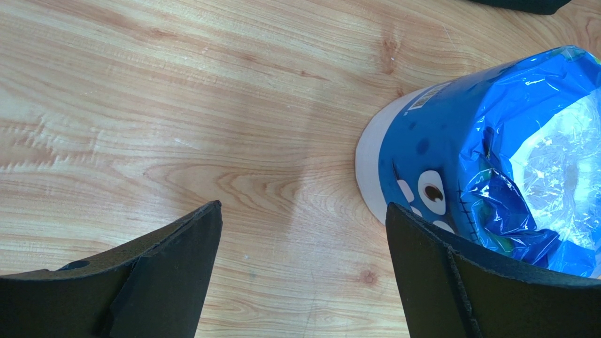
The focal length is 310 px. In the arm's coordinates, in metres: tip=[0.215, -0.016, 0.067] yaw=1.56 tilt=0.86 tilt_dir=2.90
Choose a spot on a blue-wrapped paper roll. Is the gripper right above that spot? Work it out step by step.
Blue-wrapped paper roll: pixel (479, 150)
Going straight down, the gripper lands at: (279, 195)
Offset right in the picture ≈ 0.062 m
Offset up in the picture ≈ 0.029 m
Picture right, in the arm's axes = (cos(yaw), sin(yaw)) = (cos(1.56), sin(1.56)) = (0.011, 1.000)
Picture up, in the arm's axes = (-sin(yaw), cos(yaw)) = (-1.000, 0.011)
Move = offset right · picture right + offset up · picture up = 0.062 · (0.011, 1.000) + 0.029 · (-1.000, 0.011) = (-0.028, 0.062) m
Goal = tip + move = (0.215, -0.016) + (-0.028, 0.062) = (0.187, 0.046) m
Length of the move = √((-0.028)² + 0.062²) = 0.068 m
Lined up (within 0.02 m)? 0.068 ≥ 0.02, so no
